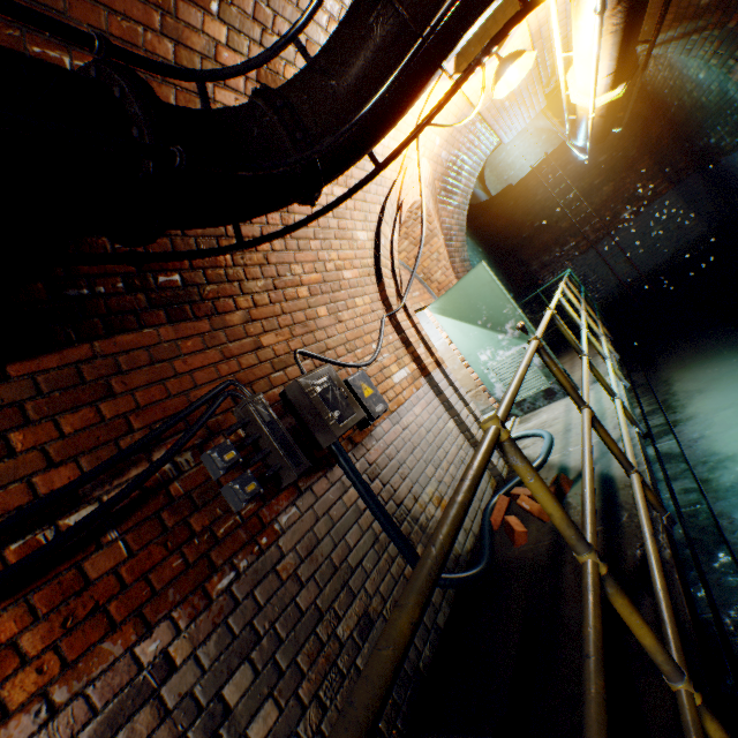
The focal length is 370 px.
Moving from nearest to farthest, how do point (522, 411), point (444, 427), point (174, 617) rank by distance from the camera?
point (174, 617), point (444, 427), point (522, 411)

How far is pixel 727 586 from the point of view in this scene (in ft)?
8.02

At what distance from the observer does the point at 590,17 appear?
2424 mm

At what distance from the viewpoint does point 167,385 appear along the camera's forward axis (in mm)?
1900

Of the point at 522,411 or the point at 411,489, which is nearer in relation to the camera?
the point at 411,489

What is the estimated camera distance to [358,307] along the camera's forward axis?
3.60 meters

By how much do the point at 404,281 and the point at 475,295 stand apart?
3.41 feet

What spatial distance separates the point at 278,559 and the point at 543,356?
73.8 inches

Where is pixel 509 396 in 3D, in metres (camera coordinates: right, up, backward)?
(0.53, -0.10, -1.39)

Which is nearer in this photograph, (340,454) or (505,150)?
(340,454)

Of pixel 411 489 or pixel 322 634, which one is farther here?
pixel 411 489

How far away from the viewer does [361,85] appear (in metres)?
1.66

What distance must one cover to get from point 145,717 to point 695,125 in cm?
1115

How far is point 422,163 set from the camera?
15.0ft

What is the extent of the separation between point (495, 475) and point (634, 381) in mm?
3990

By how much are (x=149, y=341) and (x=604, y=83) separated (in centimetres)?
439

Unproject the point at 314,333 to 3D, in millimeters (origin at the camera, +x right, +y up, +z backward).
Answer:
(-438, 281, -2949)

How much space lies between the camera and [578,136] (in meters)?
5.31

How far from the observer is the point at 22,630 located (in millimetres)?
1209

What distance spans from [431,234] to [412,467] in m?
3.72

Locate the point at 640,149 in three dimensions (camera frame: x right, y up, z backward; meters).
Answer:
(6.61, 5.35, -8.98)

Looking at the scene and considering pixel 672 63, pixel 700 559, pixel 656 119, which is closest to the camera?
pixel 700 559

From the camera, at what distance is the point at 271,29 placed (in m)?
2.23
